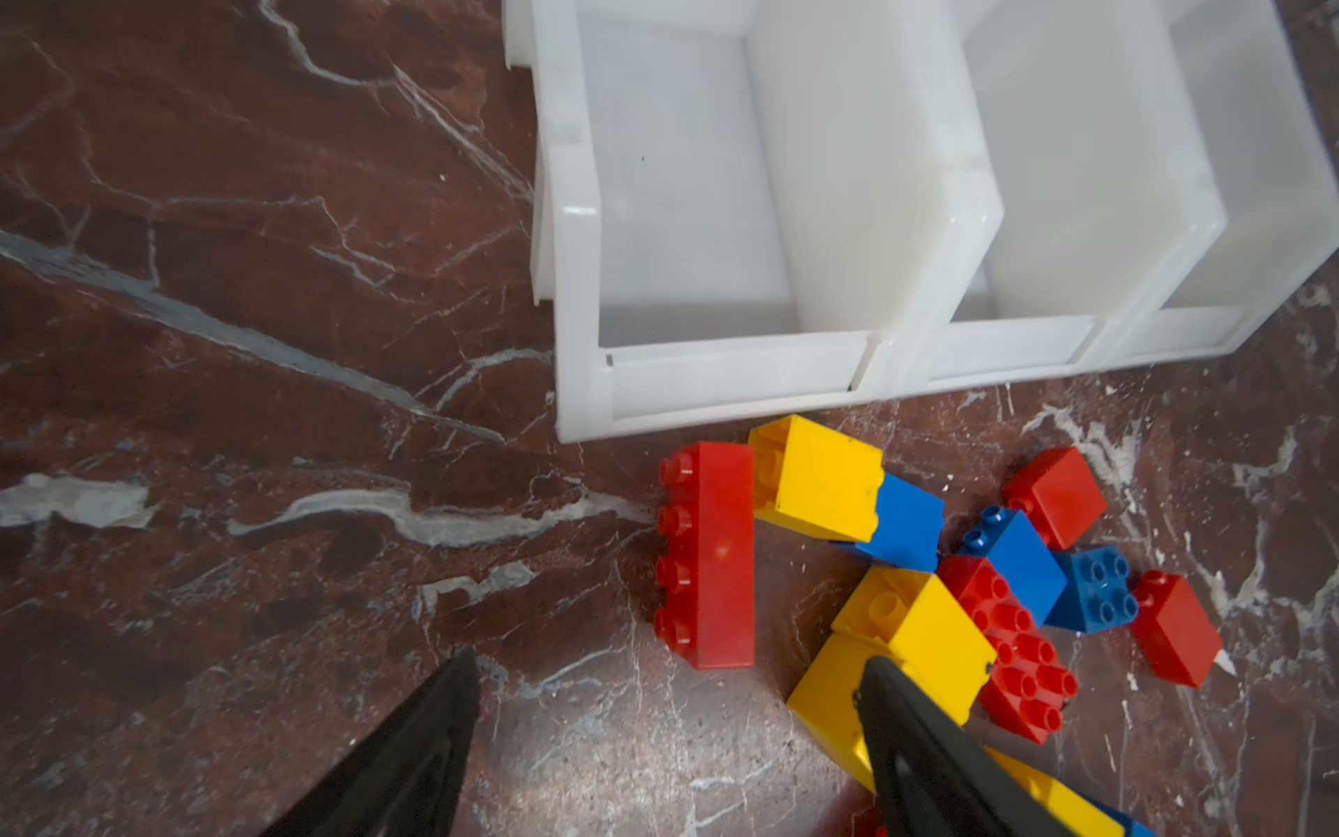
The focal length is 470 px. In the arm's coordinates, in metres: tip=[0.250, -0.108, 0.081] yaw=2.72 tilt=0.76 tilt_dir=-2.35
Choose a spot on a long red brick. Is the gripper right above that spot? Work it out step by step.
Long red brick: at (713, 559)
Where the gripper would land: (596, 626)
Offset right in the image ~ 0.030 m
Offset up in the image ~ 0.021 m
Image right, in the arm's axes = (cos(yaw), sin(yaw)) = (cos(2.72), sin(2.72)) = (-0.912, 0.409)
Image up, in the arm's axes = (-sin(yaw), cos(yaw)) = (-0.409, -0.912)
Move = offset right * image right + offset up * image up = 0.030 * (-0.912, 0.409) + 0.021 * (-0.409, -0.912) = (-0.036, -0.007) m
New position = tip + move = (0.250, -0.108) + (-0.036, -0.007) = (0.214, -0.115) m
Distance to move = sqrt((-0.036)**2 + (-0.007)**2) = 0.037 m
Lined up (within 0.02 m)? 0.037 >= 0.02, so no
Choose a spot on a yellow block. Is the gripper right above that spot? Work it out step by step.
Yellow block: at (921, 630)
Where the gripper would land: (596, 626)
Offset right in the image ~ 0.107 m
Offset up in the image ~ -0.002 m
Image right, in the arm's axes = (cos(yaw), sin(yaw)) = (cos(2.72), sin(2.72)) = (-0.912, 0.409)
Image up, in the arm's axes = (-sin(yaw), cos(yaw)) = (-0.409, -0.912)
Move = offset right * image right + offset up * image up = 0.107 * (-0.912, 0.409) + (-0.002) * (-0.409, -0.912) = (-0.097, 0.046) m
New position = tip + move = (0.250, -0.108) + (-0.097, 0.046) = (0.153, -0.062) m
Distance to move = sqrt((-0.097)**2 + 0.046**2) = 0.107 m
Lined up (within 0.02 m)? 0.107 >= 0.02, so no
